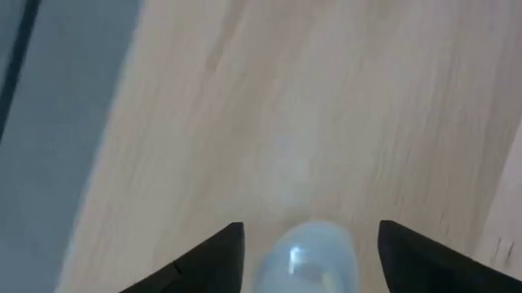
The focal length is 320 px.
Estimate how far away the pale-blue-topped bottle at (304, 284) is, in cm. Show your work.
Real size ≈ 4.7 cm
Endpoints: (255, 284), (357, 284)
Apparent size = 357 − 255 = 102 px
Depth = focal length × real size ÷ apparent size = 320 × 4.7 ÷ 102 = 14.7 cm
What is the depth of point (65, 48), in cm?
98.2
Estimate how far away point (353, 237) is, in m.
0.145
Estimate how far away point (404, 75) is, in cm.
14.2
